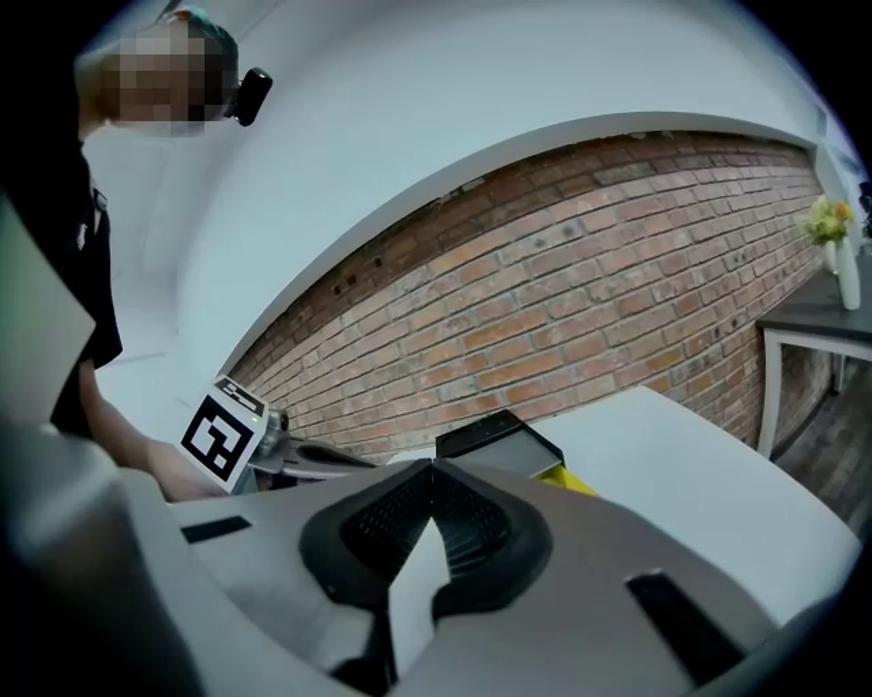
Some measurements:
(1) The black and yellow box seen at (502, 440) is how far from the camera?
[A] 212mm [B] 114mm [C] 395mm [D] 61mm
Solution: C
